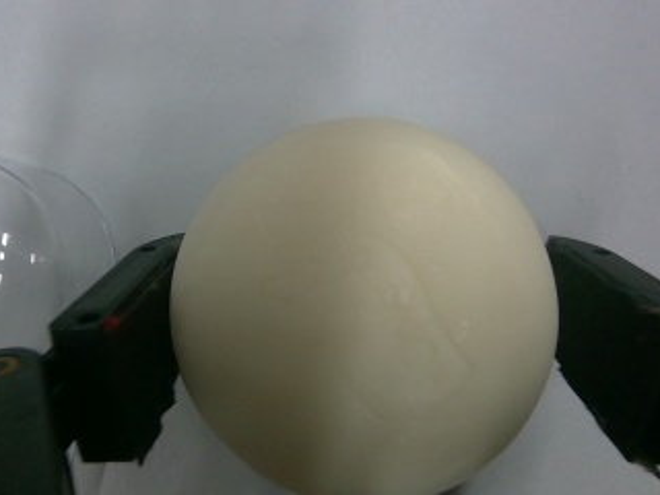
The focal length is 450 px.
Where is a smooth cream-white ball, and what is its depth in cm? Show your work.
Pixel: (364, 295)
Edges: (172, 307), (555, 307)
Apparent size = 555 - 172 = 383 px
Actual size ≈ 5.7 cm
Distance from the camera = focal length · actual size / apparent size = 450 · 5.7 / 383 = 6.7 cm
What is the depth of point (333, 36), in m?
0.104
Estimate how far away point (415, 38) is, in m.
0.103
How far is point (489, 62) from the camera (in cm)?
10.3
